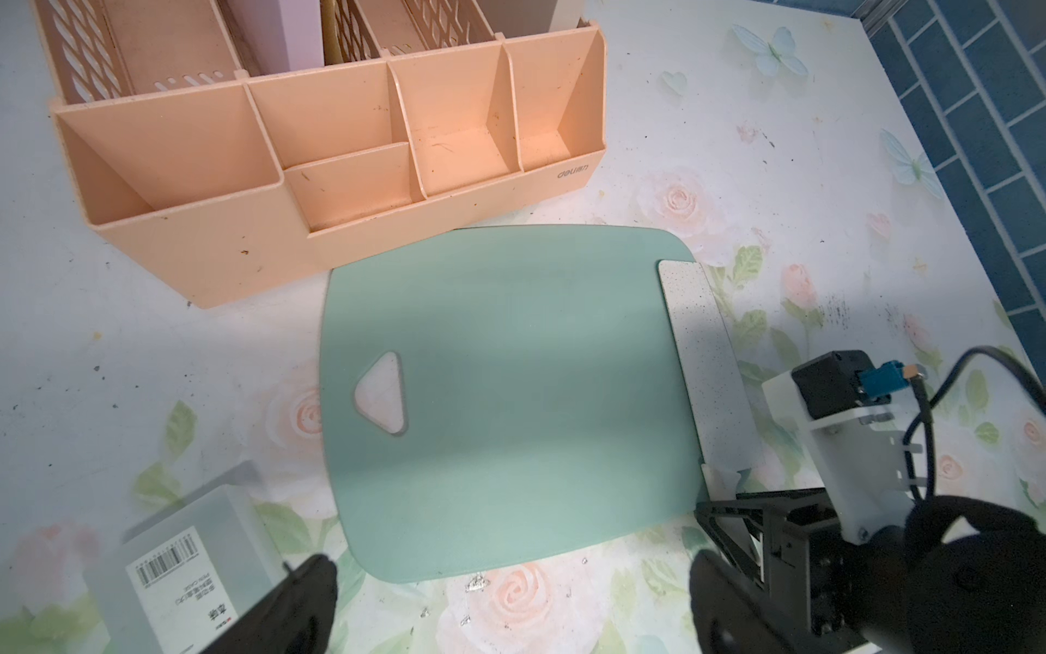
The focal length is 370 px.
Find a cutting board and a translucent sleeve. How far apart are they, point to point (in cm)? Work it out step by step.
Cutting board: at (509, 397), depth ≈ 28.2 cm
Translucent sleeve: at (181, 561), depth ≈ 19.6 cm
Difference across the image ≈ 18.8 cm
Depth difference = 28.2 - 19.6 = 8.6 cm
Total distance = √(difference across the image² + depth difference²) = √(18.8² + 8.6²) = 20.7 cm
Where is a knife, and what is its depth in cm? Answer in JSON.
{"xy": [699, 352], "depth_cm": 33.3}
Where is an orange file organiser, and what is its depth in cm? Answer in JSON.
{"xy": [340, 169], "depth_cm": 23.4}
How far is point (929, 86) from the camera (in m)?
0.539
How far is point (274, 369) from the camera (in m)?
0.251
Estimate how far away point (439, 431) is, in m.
0.265
